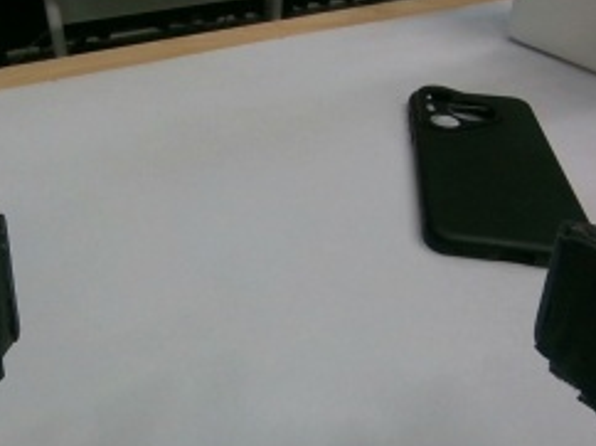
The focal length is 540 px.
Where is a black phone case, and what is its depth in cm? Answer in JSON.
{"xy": [496, 195], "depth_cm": 26.8}
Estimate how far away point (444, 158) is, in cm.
29.4
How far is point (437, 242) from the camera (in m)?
0.248
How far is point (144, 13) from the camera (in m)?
1.733
